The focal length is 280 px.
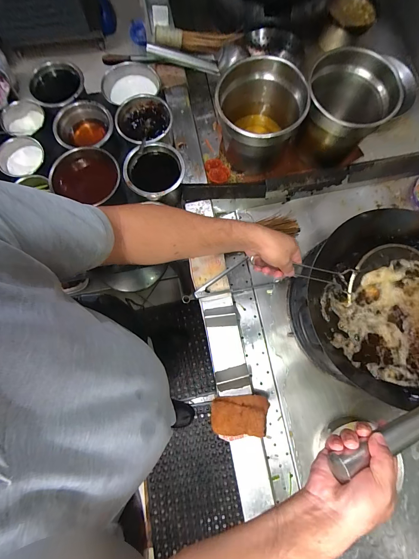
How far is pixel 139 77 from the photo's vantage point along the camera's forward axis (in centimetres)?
87.1

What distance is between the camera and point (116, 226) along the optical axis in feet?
1.298

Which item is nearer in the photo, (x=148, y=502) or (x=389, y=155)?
(x=389, y=155)

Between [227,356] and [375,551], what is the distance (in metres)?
0.581

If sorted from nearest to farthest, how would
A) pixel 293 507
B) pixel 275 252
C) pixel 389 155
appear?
pixel 293 507, pixel 275 252, pixel 389 155

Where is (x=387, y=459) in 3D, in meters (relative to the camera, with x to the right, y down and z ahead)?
(0.210, 0.211, 0.326)

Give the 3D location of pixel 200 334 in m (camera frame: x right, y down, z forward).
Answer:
(-0.047, 0.297, 1.509)

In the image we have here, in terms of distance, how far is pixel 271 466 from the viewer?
710 mm

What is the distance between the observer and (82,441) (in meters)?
0.268

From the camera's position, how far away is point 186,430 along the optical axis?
138.2cm

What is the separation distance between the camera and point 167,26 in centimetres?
92.0

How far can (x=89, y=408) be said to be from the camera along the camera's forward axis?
0.924ft

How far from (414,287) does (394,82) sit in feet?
1.658

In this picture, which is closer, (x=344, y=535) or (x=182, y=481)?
(x=344, y=535)

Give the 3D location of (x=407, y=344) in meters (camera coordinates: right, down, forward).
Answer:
(0.464, 0.152, 0.651)

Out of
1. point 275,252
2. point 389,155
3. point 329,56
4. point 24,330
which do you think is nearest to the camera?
point 24,330

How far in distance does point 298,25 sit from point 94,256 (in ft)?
3.734

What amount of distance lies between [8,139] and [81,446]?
0.869 metres

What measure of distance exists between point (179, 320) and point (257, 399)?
2.881 feet

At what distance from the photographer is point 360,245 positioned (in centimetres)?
71.0

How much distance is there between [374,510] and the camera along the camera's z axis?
299 mm

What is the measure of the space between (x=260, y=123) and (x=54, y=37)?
1736 millimetres
